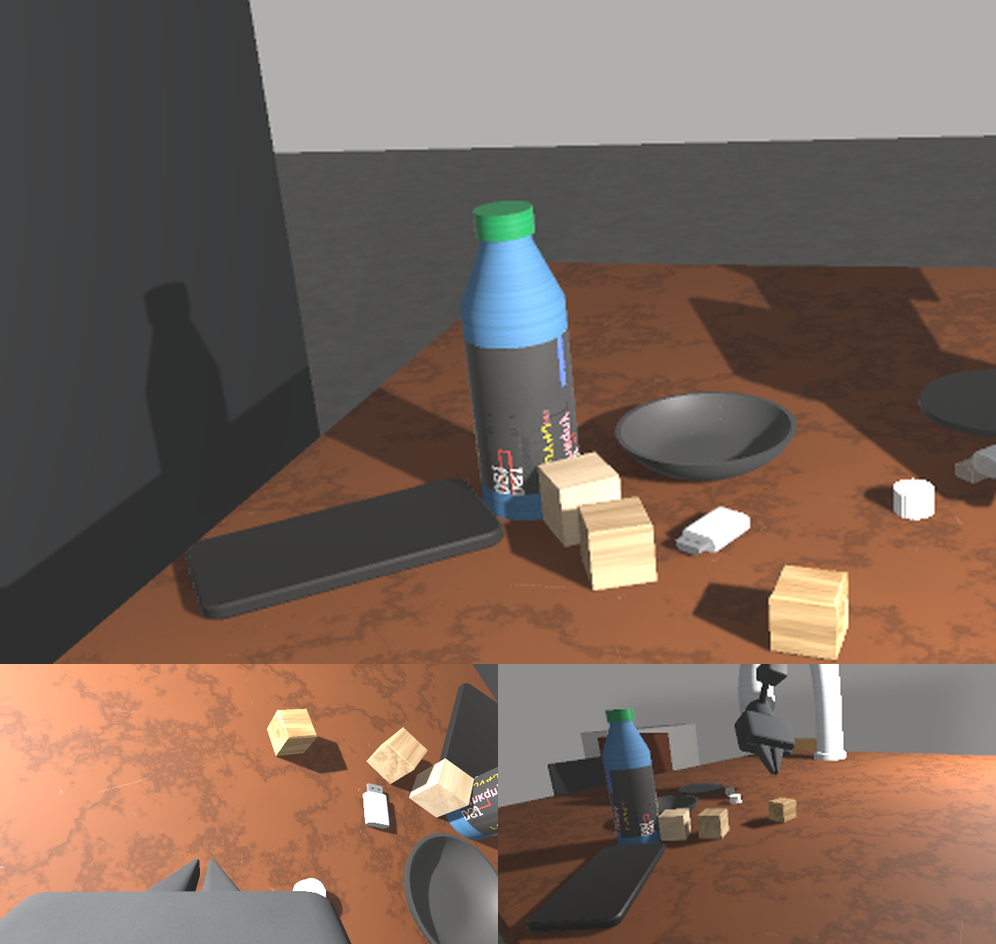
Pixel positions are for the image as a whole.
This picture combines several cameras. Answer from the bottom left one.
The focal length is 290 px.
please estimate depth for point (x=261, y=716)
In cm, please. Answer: 25.8 centimetres
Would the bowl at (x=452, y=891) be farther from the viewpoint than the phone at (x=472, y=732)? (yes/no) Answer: no
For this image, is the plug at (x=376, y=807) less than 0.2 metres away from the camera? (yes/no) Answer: no
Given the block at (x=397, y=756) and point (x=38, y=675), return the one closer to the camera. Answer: point (x=38, y=675)
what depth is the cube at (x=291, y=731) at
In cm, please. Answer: 22.5 centimetres
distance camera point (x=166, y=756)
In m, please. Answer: 0.218 metres
